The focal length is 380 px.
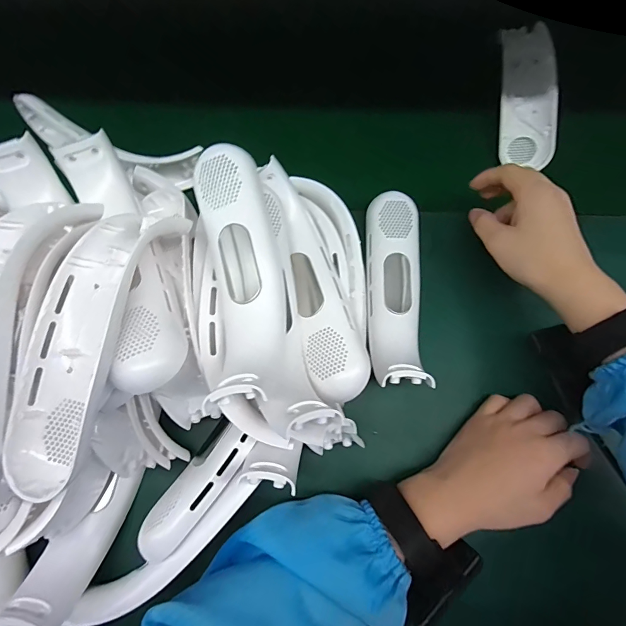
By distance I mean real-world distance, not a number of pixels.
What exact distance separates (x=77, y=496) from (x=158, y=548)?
3.07 inches

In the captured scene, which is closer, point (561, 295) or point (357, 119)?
point (561, 295)

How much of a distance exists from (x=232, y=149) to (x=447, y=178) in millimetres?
299

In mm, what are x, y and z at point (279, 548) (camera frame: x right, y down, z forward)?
(-24, 168, 274)

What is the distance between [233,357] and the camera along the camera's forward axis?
26.8 cm

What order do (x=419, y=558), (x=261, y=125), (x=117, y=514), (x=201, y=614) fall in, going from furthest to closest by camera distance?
(x=261, y=125) > (x=117, y=514) > (x=419, y=558) > (x=201, y=614)

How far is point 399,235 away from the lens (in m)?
0.372

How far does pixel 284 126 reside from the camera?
46.6 centimetres

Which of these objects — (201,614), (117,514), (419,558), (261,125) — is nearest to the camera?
(201,614)

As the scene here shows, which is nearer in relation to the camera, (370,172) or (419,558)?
(419,558)

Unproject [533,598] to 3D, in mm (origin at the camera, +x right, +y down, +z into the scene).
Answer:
(180, 232, 313)

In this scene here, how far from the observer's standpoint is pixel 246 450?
0.975 ft

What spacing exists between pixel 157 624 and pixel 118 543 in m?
0.086

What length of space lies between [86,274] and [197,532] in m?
0.198

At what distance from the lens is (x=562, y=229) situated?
293mm

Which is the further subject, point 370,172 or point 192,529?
point 370,172

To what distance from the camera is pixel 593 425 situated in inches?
11.25

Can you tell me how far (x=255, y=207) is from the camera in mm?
283

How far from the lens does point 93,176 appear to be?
29.3 cm

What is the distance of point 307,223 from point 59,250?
18.4 cm

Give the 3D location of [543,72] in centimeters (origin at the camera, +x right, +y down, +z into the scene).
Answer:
(25.3, -26.4, 42.2)

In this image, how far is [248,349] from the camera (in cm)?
27.0

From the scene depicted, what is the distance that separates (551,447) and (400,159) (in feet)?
1.199
